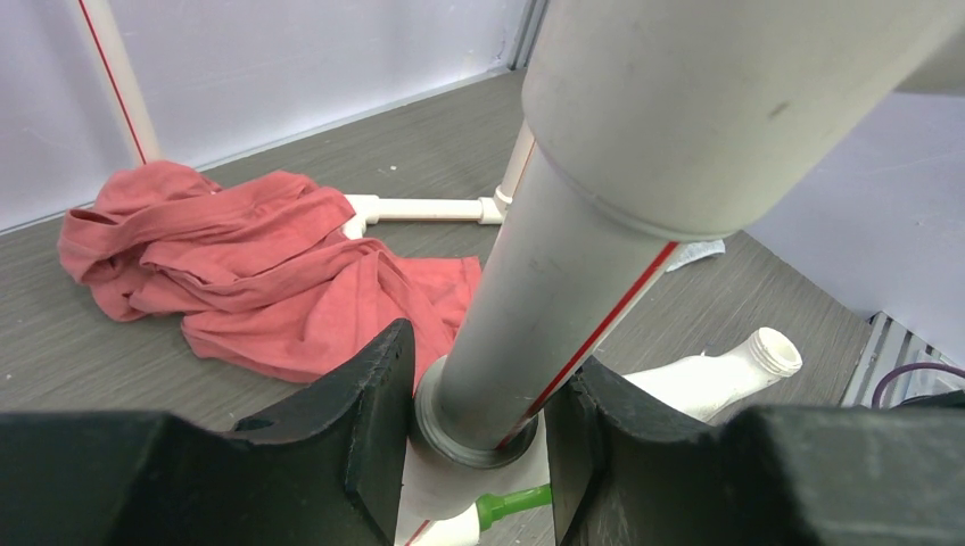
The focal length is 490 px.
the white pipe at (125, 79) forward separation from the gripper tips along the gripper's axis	28.3 centimeters.
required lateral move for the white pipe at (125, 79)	Left.
